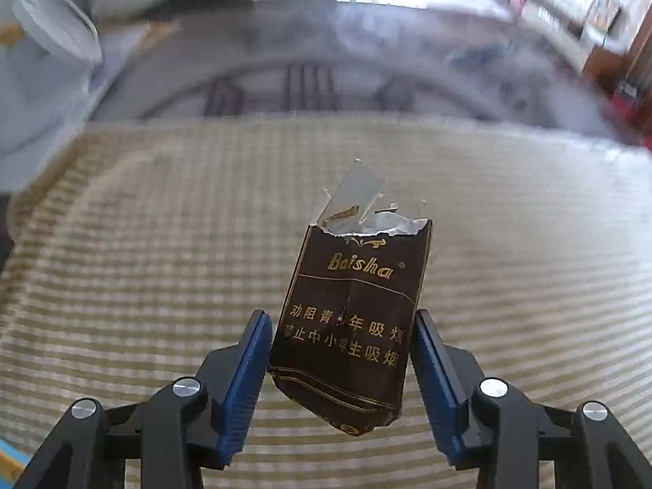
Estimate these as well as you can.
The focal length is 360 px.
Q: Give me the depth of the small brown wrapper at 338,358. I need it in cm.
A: 10.2 cm
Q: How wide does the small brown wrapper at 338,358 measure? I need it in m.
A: 0.042 m
